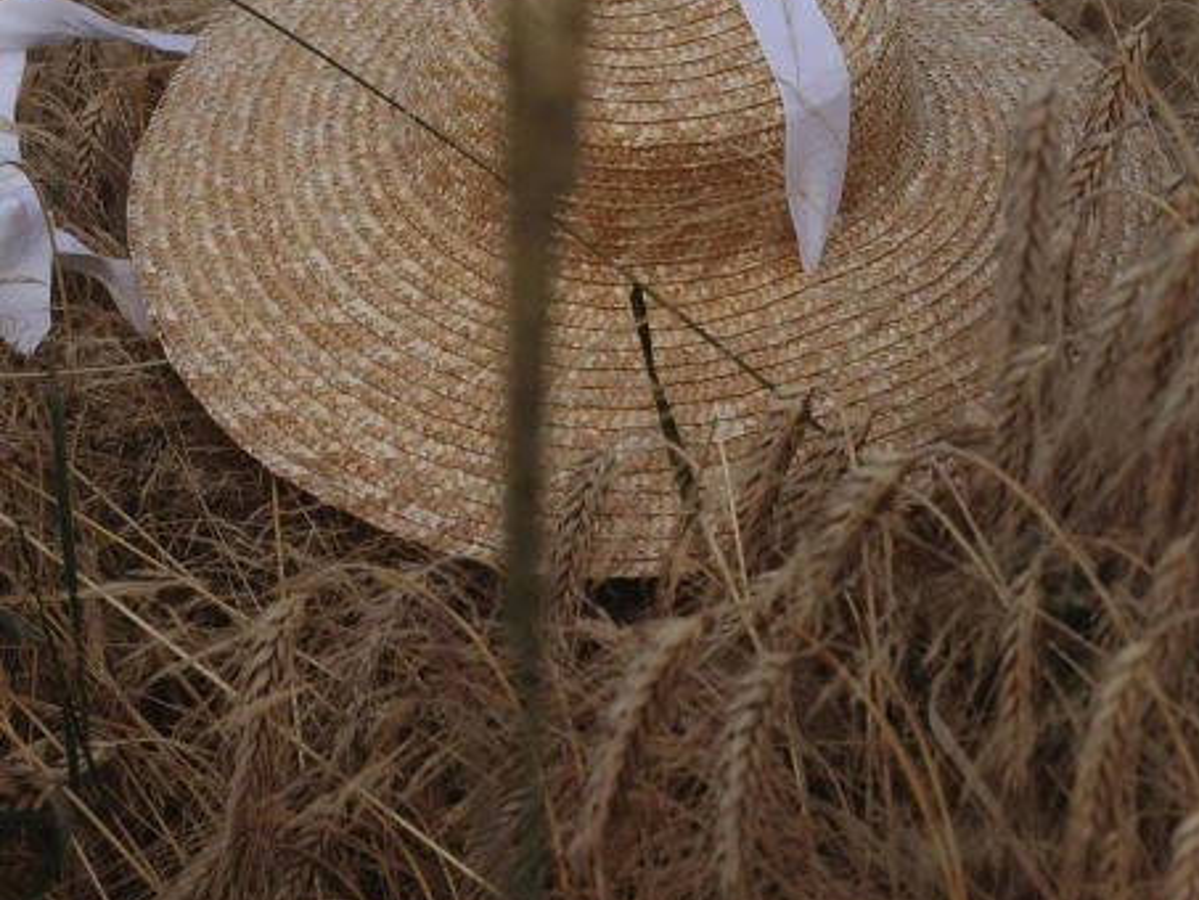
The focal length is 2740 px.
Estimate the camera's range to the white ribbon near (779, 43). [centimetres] 109.8
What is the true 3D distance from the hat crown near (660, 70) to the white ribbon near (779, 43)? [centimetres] 4.9
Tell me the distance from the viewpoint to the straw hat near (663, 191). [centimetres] 109.1
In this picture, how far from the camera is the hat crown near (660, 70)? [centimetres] 109.3
